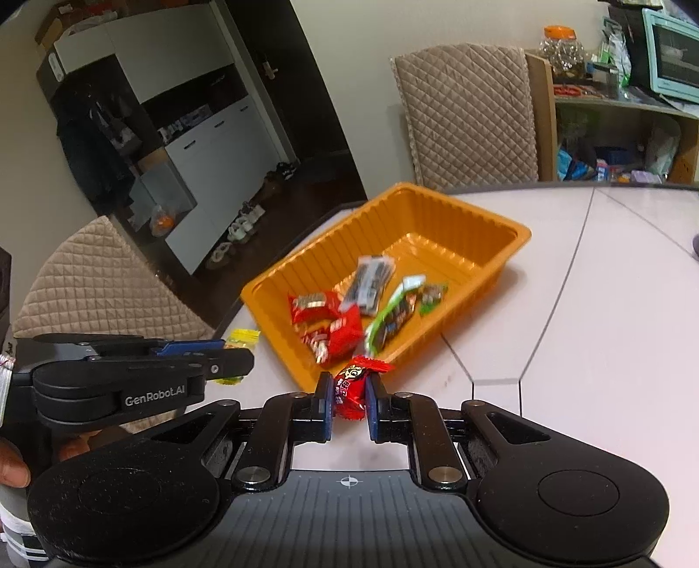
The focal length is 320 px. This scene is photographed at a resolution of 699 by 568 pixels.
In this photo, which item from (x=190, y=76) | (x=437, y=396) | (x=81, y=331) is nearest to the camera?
(x=437, y=396)

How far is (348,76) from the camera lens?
1.057 m

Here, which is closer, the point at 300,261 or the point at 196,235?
the point at 300,261

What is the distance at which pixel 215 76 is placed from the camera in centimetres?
213.6

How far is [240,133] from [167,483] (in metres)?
2.893

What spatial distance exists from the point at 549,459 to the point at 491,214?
329 mm

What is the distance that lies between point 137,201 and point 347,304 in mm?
2201

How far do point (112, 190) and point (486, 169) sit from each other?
2025 millimetres

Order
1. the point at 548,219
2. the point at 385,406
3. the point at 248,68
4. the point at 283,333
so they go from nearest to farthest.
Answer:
the point at 385,406
the point at 283,333
the point at 548,219
the point at 248,68

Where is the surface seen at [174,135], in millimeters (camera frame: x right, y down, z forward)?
(-1291, -1233, 1940)

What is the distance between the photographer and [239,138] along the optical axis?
2.387 metres

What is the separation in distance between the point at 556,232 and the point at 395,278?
23.6 centimetres

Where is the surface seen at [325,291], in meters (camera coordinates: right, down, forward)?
(-0.028, -0.013, 0.397)

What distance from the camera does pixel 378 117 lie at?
117.7 cm

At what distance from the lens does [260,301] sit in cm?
38.3

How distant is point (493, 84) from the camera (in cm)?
76.6

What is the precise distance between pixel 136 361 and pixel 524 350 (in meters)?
0.313

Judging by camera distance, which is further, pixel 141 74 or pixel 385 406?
pixel 141 74

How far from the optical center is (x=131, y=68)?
1348 mm

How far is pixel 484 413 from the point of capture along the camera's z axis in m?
0.082

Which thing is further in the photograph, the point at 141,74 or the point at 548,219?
the point at 141,74

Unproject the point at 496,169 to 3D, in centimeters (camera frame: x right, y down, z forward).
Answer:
(49.6, -44.9, 95.8)

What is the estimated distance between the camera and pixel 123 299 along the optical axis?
29.70 inches
